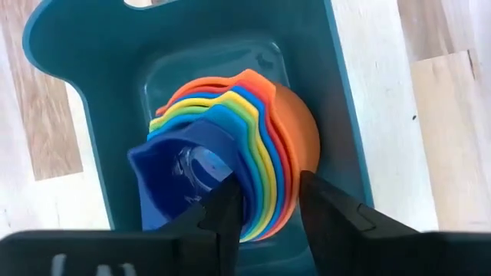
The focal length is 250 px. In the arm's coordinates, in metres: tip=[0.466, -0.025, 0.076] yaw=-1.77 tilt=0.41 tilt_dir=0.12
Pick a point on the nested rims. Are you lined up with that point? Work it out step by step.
Nested rims: at (264, 180)
Where the gripper would land: (272, 182)
Error right in the picture ~ -0.003 m
Error up in the picture ~ 0.003 m
Picture right, in the arm's axes = (cos(yaw), sin(yaw)) = (cos(-1.77), sin(-1.77)) = (-0.198, -0.980)
Picture up, in the arm's axes = (-sin(yaw), cos(yaw)) = (0.980, -0.198)
Move = error right * picture right + error up * picture up = -0.003 * (-0.198, -0.980) + 0.003 * (0.980, -0.198) = (0.004, 0.002) m
Target = tip + move = (0.466, -0.025) + (0.004, 0.002) = (0.470, -0.023) m
Length of the move = sqrt(0.004**2 + 0.002**2) = 0.004 m
Lined up (within 0.02 m)? 0.004 < 0.02, so yes
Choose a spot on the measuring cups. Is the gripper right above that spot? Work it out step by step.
Measuring cups: at (253, 115)
Where the gripper would land: (272, 182)
Error right in the picture ~ -0.007 m
Error up in the picture ~ 0.027 m
Picture right, in the arm's axes = (cos(yaw), sin(yaw)) = (cos(-1.77), sin(-1.77)) = (-0.198, -0.980)
Picture up, in the arm's axes = (-sin(yaw), cos(yaw)) = (0.980, -0.198)
Move = error right * picture right + error up * picture up = -0.007 * (-0.198, -0.980) + 0.027 * (0.980, -0.198) = (0.028, 0.002) m
Target = tip + move = (0.466, -0.025) + (0.028, 0.002) = (0.494, -0.023) m
Length of the move = sqrt(0.028**2 + 0.002**2) = 0.028 m
Lined up (within 0.02 m)? 0.028 >= 0.02, so no
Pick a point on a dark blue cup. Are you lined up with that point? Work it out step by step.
Dark blue cup: at (180, 180)
Where the gripper would land: (272, 182)
Error right in the picture ~ -0.042 m
Error up in the picture ~ 0.001 m
Picture right, in the arm's axes = (cos(yaw), sin(yaw)) = (cos(-1.77), sin(-1.77)) = (-0.198, -0.980)
Picture up, in the arm's axes = (-sin(yaw), cos(yaw)) = (0.980, -0.198)
Move = error right * picture right + error up * picture up = -0.042 * (-0.198, -0.980) + 0.001 * (0.980, -0.198) = (0.009, 0.041) m
Target = tip + move = (0.466, -0.025) + (0.009, 0.041) = (0.475, 0.016) m
Length of the move = sqrt(0.009**2 + 0.041**2) = 0.042 m
Lined up (within 0.02 m)? 0.042 >= 0.02, so no
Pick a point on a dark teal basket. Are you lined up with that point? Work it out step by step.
Dark teal basket: at (84, 69)
Where the gripper would land: (272, 182)
Error right in the picture ~ -0.107 m
Error up in the picture ~ 0.060 m
Picture right, in the arm's axes = (cos(yaw), sin(yaw)) = (cos(-1.77), sin(-1.77)) = (-0.198, -0.980)
Picture up, in the arm's axes = (-sin(yaw), cos(yaw)) = (0.980, -0.198)
Move = error right * picture right + error up * picture up = -0.107 * (-0.198, -0.980) + 0.060 * (0.980, -0.198) = (0.080, 0.093) m
Target = tip + move = (0.466, -0.025) + (0.080, 0.093) = (0.546, 0.068) m
Length of the move = sqrt(0.080**2 + 0.093**2) = 0.123 m
Lined up (within 0.02 m)? 0.123 >= 0.02, so no
